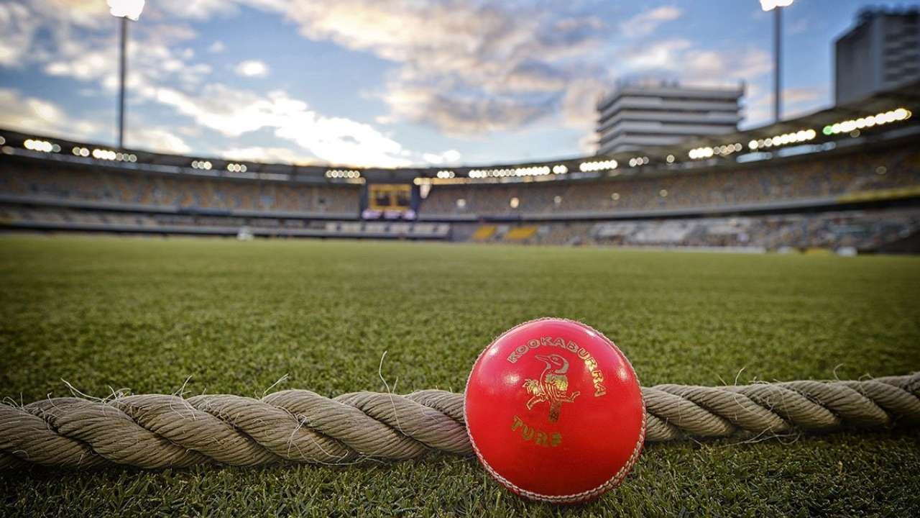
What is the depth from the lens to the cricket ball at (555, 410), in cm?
14.0
